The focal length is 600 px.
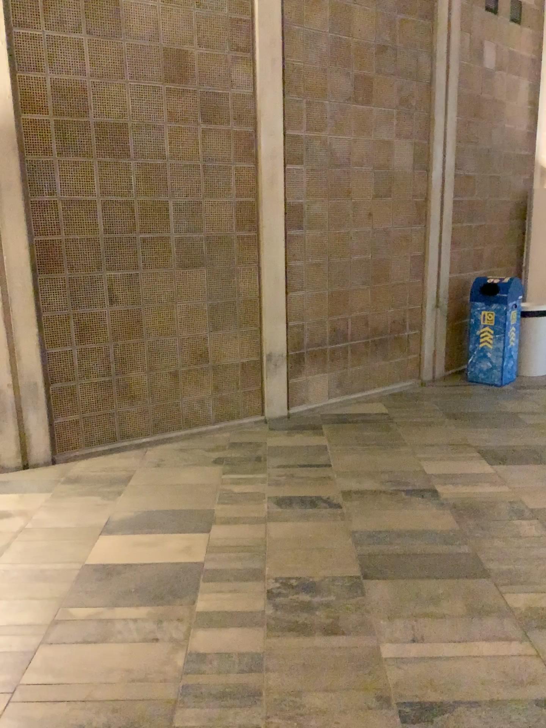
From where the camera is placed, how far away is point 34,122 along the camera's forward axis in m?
3.83

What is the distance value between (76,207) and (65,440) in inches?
64.7

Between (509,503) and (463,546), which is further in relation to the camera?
(509,503)

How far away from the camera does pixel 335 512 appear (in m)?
3.50

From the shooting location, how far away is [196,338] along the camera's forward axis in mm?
4680

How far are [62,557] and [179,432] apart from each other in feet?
5.83

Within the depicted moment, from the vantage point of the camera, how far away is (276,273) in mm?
4879

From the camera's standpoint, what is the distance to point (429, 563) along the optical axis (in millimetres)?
2934

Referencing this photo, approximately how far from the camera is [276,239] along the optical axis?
482 centimetres

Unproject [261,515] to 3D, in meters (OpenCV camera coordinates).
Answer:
(-0.06, 0.92, 3.48)

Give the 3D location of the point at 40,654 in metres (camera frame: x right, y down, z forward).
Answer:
(-0.91, 1.17, 2.37)

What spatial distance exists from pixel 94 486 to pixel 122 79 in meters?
2.71

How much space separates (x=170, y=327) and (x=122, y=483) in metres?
1.25

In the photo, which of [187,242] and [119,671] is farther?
[187,242]

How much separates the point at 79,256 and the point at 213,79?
1.60 metres

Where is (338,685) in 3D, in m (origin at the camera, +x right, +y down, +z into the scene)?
(0.24, 1.19, 2.17)

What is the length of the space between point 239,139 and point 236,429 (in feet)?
7.38

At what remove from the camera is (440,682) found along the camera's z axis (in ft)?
7.15

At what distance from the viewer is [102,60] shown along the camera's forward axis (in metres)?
3.97

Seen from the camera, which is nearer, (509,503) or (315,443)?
(509,503)

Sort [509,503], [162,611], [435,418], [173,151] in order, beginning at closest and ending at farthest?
[162,611] < [509,503] < [173,151] < [435,418]

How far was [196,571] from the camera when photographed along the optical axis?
2.92m

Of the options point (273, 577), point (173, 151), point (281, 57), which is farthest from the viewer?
point (281, 57)
